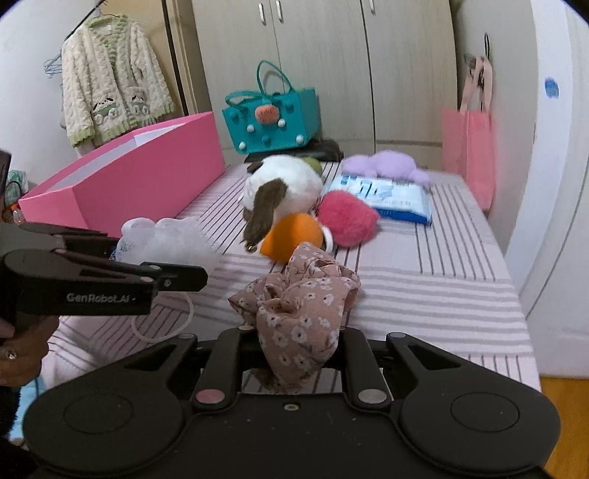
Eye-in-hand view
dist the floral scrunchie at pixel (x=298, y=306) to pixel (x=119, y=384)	0.064 metres
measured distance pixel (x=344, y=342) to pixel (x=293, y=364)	0.019 metres
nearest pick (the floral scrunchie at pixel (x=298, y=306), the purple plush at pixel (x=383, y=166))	the floral scrunchie
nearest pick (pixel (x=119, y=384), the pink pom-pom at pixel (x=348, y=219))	pixel (x=119, y=384)
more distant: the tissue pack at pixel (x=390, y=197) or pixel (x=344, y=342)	the tissue pack at pixel (x=390, y=197)
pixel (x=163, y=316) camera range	0.201 metres
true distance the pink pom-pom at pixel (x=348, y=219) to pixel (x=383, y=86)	0.922 metres
